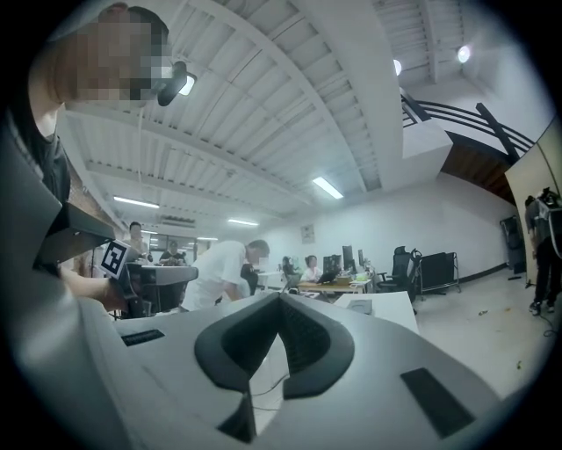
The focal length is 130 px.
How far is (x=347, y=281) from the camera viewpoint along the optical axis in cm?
189.7

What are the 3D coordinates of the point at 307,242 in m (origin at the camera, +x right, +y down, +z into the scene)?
(1.187, 0.707, 5.209)

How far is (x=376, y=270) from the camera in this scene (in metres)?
3.550

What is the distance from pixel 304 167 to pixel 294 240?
3168mm

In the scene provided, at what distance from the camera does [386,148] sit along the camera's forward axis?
2.153 m

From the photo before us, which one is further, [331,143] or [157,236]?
[157,236]

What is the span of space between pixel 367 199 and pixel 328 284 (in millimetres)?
3547

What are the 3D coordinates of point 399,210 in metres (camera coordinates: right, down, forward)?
(3.921, -0.450, 3.384)

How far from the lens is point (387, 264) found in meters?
3.361

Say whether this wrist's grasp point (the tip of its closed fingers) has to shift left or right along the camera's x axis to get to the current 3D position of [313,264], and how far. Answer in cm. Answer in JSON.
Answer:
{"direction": "right", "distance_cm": 86.8}

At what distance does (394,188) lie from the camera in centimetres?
353.1

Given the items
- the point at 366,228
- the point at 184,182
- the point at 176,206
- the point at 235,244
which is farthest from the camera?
the point at 176,206

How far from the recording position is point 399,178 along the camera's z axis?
3.013 meters

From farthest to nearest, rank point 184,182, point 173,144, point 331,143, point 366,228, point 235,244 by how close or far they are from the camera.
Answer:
1. point 366,228
2. point 184,182
3. point 331,143
4. point 173,144
5. point 235,244

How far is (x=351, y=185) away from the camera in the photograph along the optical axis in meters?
4.162

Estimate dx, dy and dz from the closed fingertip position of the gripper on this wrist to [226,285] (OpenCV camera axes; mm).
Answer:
(-503, 544, 1086)

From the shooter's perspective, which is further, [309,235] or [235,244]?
[309,235]

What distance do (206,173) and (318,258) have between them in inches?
181.88

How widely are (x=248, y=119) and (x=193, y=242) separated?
5466 mm

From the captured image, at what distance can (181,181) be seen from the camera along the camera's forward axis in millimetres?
3301

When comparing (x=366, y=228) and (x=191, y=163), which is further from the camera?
(x=366, y=228)

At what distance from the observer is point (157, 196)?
12.355 ft

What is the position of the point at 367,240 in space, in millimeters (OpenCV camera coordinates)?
(2956, 526, 3899)

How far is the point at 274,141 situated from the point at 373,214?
3.866 meters

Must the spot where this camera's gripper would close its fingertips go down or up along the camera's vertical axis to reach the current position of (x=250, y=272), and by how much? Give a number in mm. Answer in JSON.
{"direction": "down", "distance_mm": 812}

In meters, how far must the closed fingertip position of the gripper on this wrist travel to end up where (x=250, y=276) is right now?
2.350

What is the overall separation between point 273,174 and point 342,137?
6.551 feet
